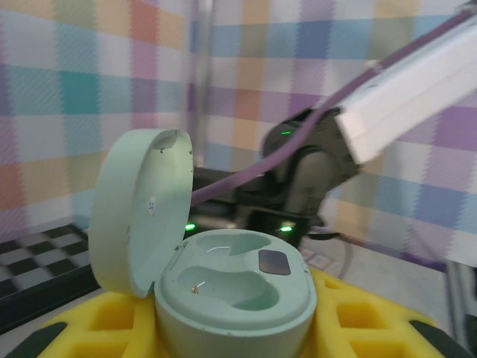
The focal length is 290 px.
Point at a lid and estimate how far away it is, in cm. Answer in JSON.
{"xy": [153, 173], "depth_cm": 8.0}
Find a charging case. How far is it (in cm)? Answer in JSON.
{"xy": [234, 291], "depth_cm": 6.8}
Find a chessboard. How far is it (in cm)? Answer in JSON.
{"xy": [45, 268], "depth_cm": 45.0}
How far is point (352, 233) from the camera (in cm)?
77.5
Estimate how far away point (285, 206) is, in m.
0.234
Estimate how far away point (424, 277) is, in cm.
59.1
